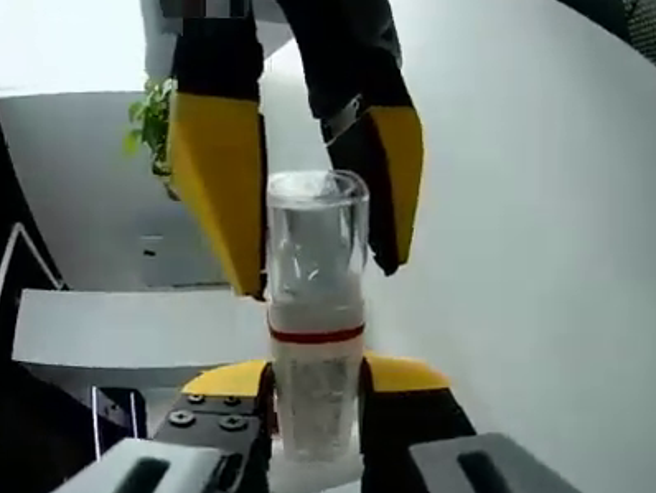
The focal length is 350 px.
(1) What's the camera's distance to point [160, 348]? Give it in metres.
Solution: 2.623 m
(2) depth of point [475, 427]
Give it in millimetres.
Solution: 206 mm
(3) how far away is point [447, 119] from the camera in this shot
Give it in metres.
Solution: 0.220 m
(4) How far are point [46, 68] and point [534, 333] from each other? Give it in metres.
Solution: 2.910 m
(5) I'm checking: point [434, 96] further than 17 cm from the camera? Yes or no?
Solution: Yes
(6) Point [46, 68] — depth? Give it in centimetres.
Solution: 164.9 cm
